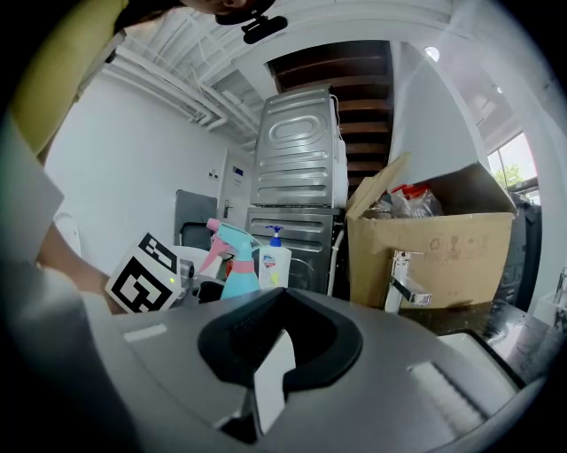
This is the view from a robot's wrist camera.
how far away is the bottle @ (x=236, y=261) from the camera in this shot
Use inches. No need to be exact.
7 inches from the camera.
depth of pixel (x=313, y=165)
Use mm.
Pixel (x=313, y=165) sits about 627 millimetres away.
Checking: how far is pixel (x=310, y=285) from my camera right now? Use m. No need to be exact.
The camera is 0.61 metres from pixel (x=310, y=285).
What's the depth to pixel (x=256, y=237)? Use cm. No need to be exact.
About 74 centimetres.
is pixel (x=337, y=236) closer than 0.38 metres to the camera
no
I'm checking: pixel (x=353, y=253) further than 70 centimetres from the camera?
no
